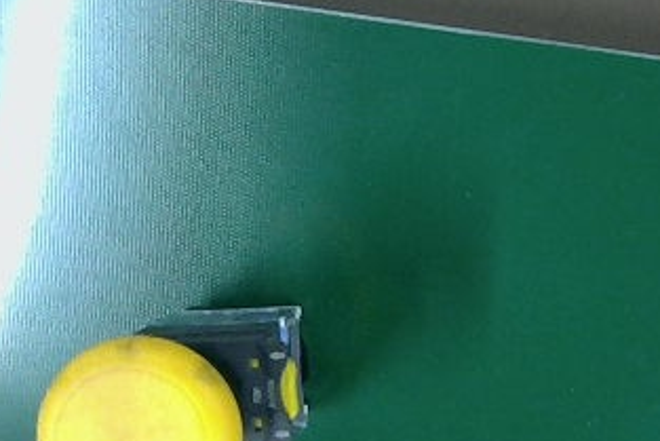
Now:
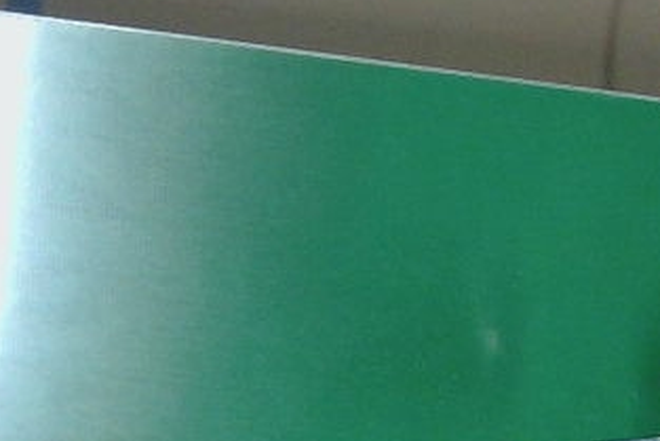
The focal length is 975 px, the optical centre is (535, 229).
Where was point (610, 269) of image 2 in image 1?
out of view
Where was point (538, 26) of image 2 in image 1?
out of view
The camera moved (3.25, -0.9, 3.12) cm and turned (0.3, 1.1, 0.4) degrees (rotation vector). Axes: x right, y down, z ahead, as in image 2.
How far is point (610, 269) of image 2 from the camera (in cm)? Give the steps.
In image 1: out of view, so can't triangulate
Estimated depth ≈ 22.3 cm
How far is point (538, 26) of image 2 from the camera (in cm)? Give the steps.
In image 1: out of view, so can't triangulate
Estimated depth ≈ 28.2 cm
